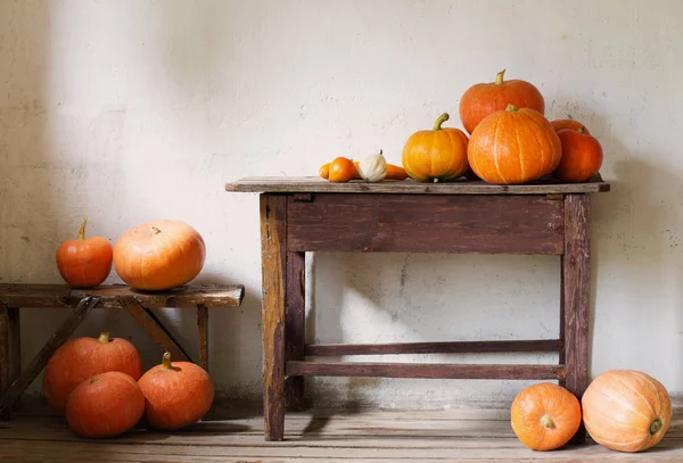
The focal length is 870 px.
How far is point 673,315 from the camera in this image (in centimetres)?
422

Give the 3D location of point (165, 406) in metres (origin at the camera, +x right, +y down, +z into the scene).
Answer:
(-0.76, 0.76, 3.78)

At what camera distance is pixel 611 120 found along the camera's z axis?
4.14 meters

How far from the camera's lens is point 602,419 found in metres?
3.53

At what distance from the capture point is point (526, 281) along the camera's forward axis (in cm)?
423

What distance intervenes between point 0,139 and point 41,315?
0.89 meters

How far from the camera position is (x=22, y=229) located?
14.0 ft

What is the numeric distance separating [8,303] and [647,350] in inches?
119

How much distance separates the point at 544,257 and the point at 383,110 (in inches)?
41.5

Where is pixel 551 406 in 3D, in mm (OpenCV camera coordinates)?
(852, 712, 3549)

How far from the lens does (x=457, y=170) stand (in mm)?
3592

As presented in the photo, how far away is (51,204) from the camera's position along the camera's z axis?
4.28 metres

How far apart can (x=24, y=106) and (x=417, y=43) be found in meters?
1.91

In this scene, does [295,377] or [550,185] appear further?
[295,377]

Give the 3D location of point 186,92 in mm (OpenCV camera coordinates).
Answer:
(-748, -668, 4207)

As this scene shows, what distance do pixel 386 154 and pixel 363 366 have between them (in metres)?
1.08

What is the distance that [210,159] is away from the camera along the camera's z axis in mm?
4234

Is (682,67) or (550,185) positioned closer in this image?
(550,185)

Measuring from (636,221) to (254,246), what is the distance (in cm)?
185

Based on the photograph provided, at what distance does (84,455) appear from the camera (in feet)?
11.7
